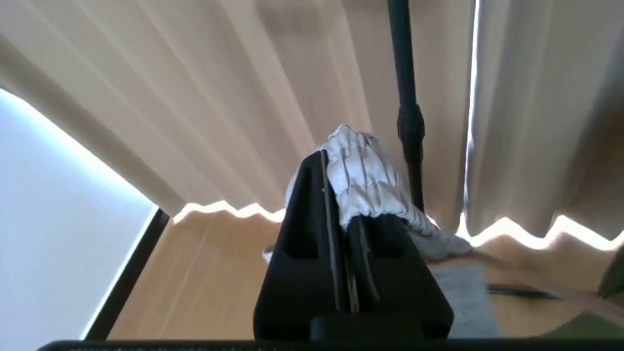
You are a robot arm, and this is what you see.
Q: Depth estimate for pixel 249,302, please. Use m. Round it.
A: 1.2 m
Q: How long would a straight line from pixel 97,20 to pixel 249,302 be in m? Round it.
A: 1.0 m
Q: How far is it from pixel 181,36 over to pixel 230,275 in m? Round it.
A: 1.0 m
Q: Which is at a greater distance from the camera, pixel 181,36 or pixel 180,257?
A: pixel 180,257
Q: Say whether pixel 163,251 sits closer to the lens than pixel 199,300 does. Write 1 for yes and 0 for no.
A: 0
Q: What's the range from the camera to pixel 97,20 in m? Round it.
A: 0.7 m
